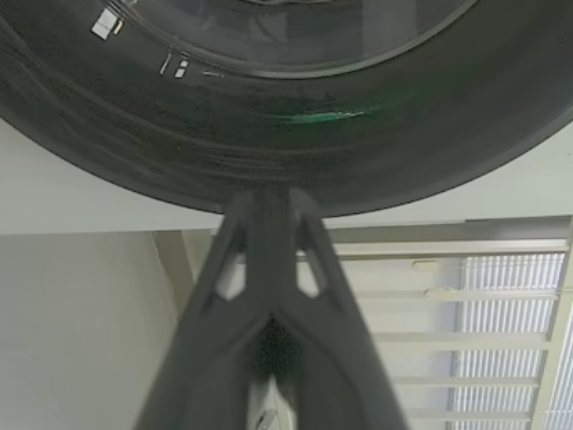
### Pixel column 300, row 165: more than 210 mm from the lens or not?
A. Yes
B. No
A

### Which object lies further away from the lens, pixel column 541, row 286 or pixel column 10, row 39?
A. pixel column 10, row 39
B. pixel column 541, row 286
B

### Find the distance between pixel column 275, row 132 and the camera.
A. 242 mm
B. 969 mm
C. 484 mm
C

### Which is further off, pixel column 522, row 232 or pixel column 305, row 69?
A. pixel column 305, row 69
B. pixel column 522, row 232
B

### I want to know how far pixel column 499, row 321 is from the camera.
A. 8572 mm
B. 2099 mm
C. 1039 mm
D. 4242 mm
B

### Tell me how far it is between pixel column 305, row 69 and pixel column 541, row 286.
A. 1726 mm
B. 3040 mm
A

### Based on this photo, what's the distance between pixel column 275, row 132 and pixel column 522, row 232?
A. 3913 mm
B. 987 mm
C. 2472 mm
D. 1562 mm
D

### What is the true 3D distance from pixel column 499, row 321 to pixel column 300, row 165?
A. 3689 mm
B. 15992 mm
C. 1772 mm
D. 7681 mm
C

